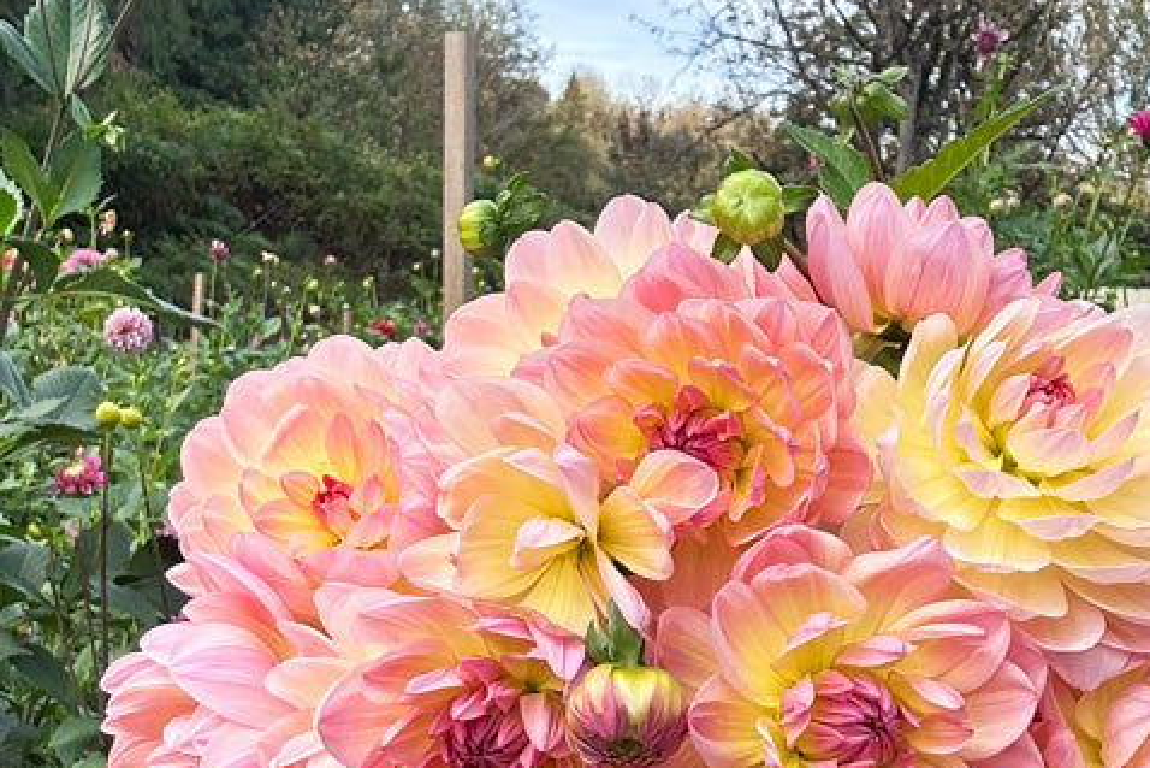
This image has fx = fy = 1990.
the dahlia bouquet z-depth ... 540 mm
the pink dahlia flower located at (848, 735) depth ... 533 mm
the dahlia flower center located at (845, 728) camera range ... 535 mm
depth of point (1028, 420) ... 570 mm
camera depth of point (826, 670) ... 544 mm
